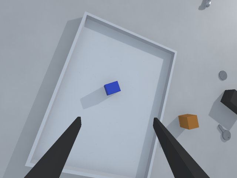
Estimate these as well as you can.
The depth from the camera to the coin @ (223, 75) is 307 millimeters.
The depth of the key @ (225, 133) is 287 millimeters.
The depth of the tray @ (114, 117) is 230 millimeters.
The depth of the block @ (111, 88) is 215 millimeters.
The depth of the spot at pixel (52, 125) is 204 millimeters.
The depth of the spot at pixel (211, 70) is 302 millimeters.
